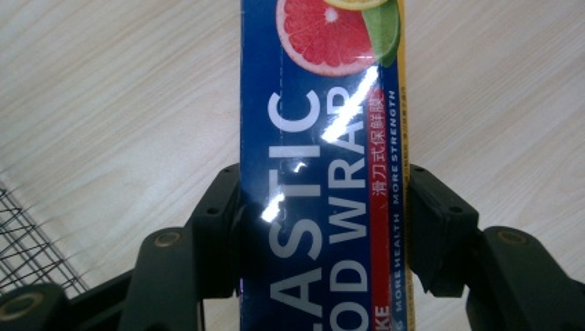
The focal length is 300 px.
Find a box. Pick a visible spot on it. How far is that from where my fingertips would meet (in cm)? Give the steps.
Where the fingertips would meet: pixel (318, 185), depth ≈ 11.4 cm
Box: pixel (323, 159), depth ≈ 7.2 cm
Forward = object depth - fingertip depth = 7.2 - 11.4 = -4.2 cm
Right of the fingertips ≈ -0.2 cm
Down from the fingertips ≈ -0.9 cm
Straight-line distance = √(forward² + right² + down²) = √((-4.2)² + (-0.2)² + (-0.9)²) = 4.3 cm
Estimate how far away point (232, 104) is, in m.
0.184
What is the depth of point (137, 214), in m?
0.183
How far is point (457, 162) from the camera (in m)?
0.195
